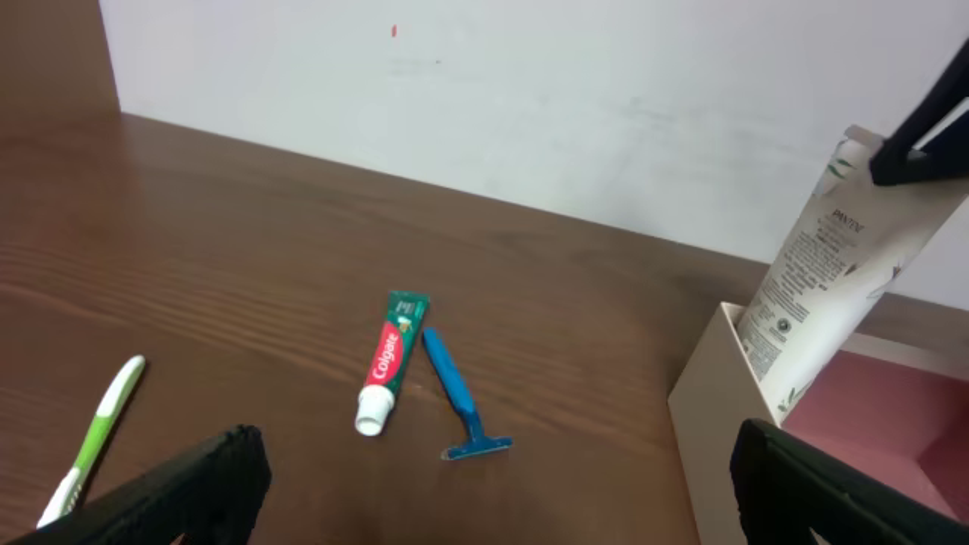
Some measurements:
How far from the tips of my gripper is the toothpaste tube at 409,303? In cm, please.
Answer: It measures 30.0 cm.
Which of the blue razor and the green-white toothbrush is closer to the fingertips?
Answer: closer: the blue razor
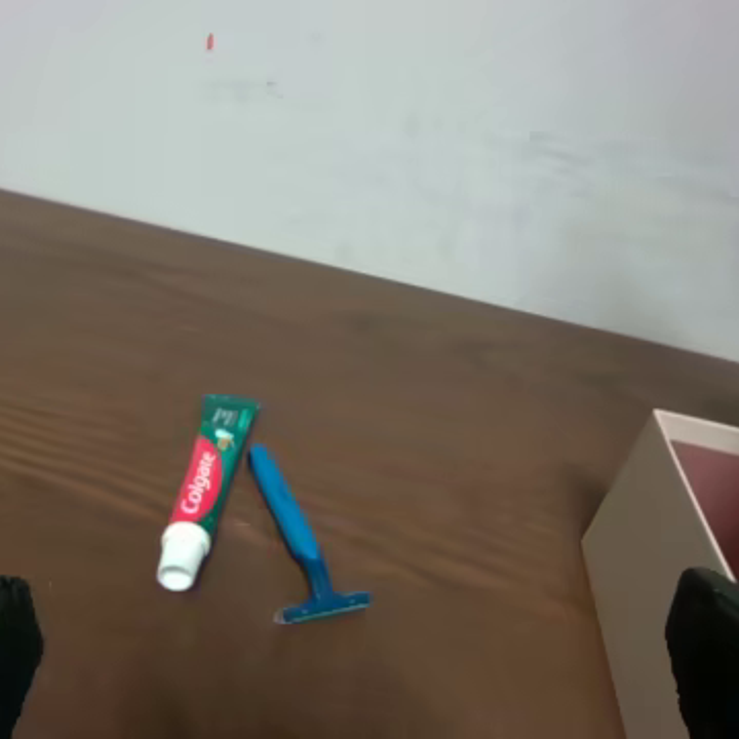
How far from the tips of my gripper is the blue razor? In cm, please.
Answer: It measures 20.9 cm.
